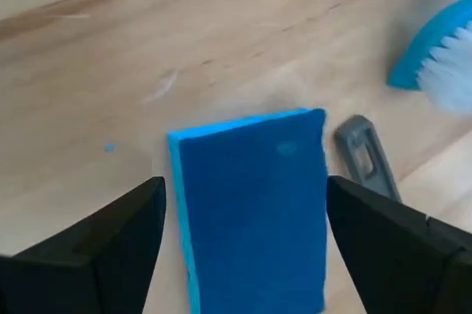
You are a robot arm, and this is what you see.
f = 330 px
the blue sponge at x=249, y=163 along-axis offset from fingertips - 1 centimeter
